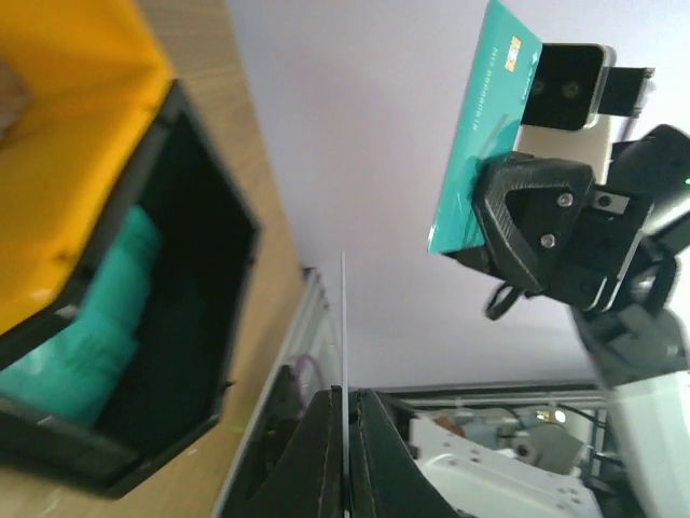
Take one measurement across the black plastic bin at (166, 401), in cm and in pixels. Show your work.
Actual span ~ 17.8 cm
Edge pixels: (69, 482), (231, 182)
Span in the image = sqrt((231 - 69)**2 + (482 - 182)**2) = 341 px
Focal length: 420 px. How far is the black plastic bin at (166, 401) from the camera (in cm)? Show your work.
Depth = focal length * actual span / span in the image = 420 * 17.8 / 341 = 21.9 cm
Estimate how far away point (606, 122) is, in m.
0.213
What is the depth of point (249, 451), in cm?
40.5
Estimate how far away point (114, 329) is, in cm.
24.3
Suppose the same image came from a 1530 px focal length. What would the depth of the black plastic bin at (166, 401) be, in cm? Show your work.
Depth = focal length * actual span / span in the image = 1530 * 17.8 / 341 = 79.9 cm
